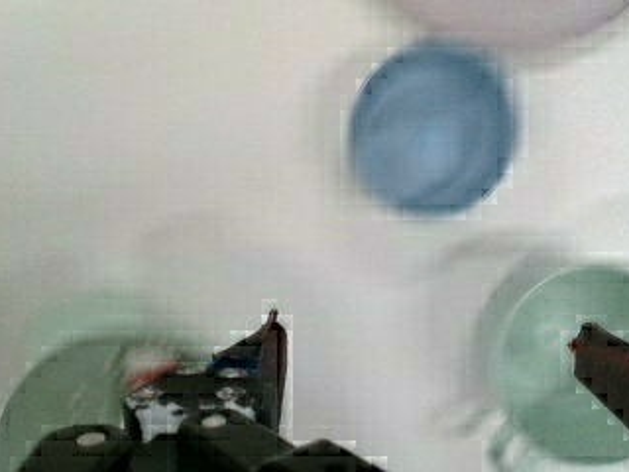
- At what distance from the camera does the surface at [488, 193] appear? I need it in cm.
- 42.7 centimeters.
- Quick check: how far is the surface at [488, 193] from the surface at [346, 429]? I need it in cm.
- 19.5 centimeters.
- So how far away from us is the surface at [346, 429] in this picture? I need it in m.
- 0.433 meters.
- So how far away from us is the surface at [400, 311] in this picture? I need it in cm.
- 43.1 centimeters.
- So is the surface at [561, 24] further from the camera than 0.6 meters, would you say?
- No.
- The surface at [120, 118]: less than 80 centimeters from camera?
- Yes.
